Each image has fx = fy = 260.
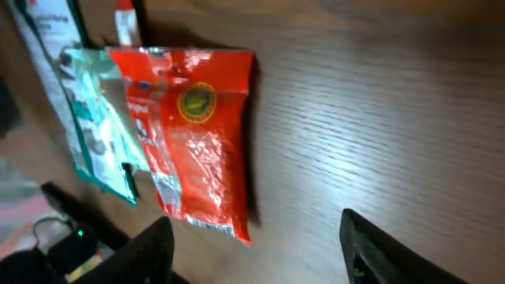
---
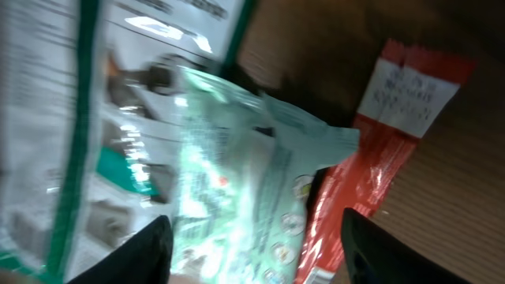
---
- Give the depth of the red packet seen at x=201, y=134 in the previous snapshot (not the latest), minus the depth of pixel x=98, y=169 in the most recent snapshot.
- 1.1 inches
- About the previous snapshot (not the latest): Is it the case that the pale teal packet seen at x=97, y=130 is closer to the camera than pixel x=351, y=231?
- no
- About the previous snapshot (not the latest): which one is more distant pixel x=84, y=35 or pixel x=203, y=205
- pixel x=84, y=35
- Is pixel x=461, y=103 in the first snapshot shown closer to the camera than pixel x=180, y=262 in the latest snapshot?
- yes
